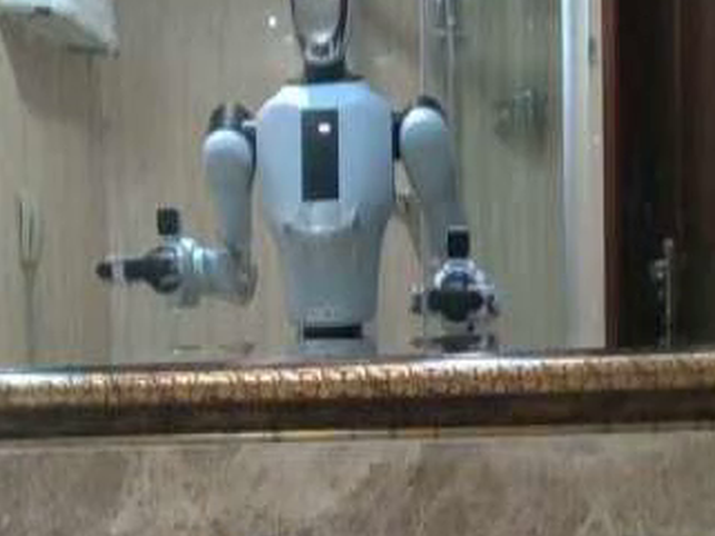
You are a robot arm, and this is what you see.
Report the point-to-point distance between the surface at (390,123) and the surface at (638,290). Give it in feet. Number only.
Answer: 2.3
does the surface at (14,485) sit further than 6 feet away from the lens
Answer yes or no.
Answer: No
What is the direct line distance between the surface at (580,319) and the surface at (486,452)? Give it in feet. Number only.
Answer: 5.1
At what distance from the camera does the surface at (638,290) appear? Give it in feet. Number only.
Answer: 5.6
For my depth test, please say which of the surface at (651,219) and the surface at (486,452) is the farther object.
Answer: surface at (651,219)
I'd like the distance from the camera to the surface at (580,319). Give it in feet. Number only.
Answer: 6.9
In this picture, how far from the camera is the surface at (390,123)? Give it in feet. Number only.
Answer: 4.9
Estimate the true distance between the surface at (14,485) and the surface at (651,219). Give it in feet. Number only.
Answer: 4.7
